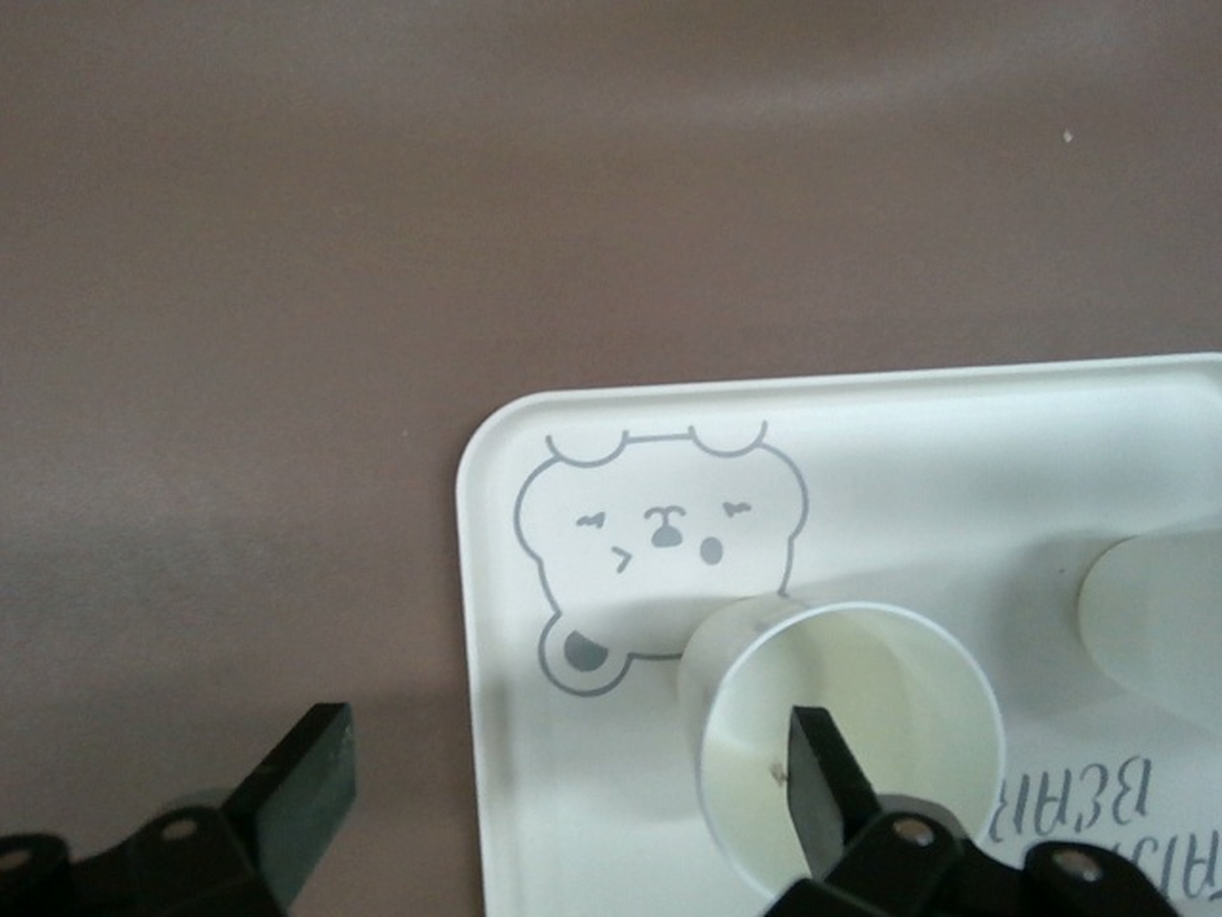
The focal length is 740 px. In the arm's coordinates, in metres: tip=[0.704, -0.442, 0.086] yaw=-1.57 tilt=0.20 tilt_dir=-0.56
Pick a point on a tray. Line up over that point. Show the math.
Tray: pixel (957, 495)
Spot straight below the gripper: (560, 670)
Offset right in the picture ≈ 0.146 m
Offset up in the picture ≈ 0.057 m
Picture right, in the arm's axes = (cos(yaw), sin(yaw)) = (cos(-1.57), sin(-1.57)) = (0.001, -1.000)
Picture up, in the arm's axes = (-sin(yaw), cos(yaw)) = (1.000, 0.001)
Move = offset right × picture right + offset up × picture up = 0.146 × (0.001, -1.000) + 0.057 × (1.000, 0.001) = (0.057, -0.146) m
Goal = tip + move = (0.704, -0.442) + (0.057, -0.146) = (0.761, -0.588) m
Length of the move = √(0.057² + (-0.146)²) = 0.157 m
Lined up before moving (within 0.02 m)? 0.157 ≥ 0.02, so no
